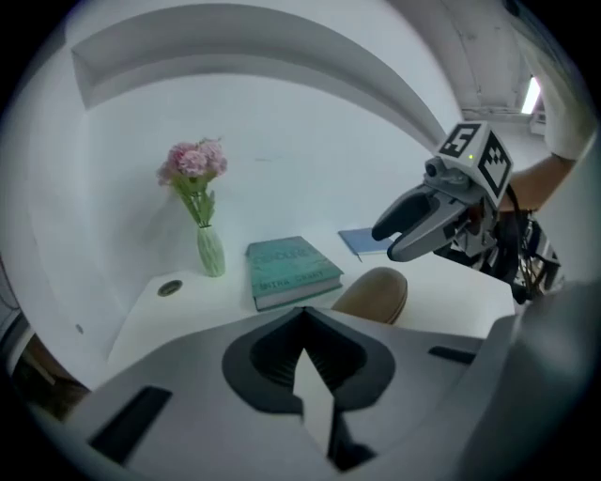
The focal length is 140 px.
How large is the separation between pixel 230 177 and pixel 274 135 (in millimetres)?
176

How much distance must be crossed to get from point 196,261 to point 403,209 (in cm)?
50.1

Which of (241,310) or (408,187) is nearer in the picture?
(241,310)

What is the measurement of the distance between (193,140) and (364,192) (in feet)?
2.06

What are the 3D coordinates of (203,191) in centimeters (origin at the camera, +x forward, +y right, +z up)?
(24.4, -20.0, 10.1)

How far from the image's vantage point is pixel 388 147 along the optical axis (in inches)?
21.59

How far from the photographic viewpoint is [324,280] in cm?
24.7

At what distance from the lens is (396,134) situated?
1.797 feet

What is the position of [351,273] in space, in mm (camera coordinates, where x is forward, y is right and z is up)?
(313, 115, -76)

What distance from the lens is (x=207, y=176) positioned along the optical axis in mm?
203

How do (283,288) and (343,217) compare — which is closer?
(283,288)

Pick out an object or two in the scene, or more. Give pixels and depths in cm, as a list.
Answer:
- case (376, 293): 16.8 cm

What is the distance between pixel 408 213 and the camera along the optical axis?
0.19 meters

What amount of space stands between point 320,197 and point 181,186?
1.327 ft

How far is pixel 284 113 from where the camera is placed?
0.34 m

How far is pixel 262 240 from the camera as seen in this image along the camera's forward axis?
435 mm

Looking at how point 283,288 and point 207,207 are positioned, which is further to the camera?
point 207,207

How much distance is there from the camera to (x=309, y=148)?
0.41 metres
